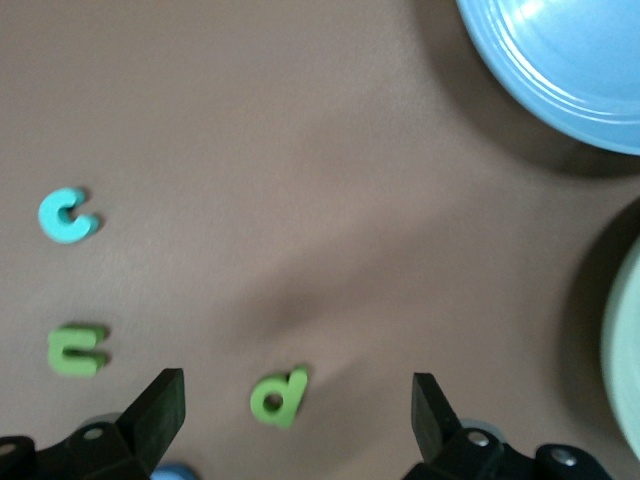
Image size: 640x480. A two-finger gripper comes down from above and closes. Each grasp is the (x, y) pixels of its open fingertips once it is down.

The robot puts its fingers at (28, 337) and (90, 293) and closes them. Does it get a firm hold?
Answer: No

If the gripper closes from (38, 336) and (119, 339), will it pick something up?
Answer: Yes

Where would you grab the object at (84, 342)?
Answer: [[33, 346], [124, 349]]

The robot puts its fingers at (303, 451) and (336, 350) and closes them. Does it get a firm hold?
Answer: No

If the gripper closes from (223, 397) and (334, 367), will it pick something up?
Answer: Yes

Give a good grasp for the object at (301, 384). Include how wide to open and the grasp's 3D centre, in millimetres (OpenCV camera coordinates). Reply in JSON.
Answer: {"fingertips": [[235, 376], [319, 402]], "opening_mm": 46, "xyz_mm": [-24, 76, 203]}

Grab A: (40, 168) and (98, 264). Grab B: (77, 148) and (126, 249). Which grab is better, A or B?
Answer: A

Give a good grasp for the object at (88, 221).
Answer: [[63, 166], [78, 260]]

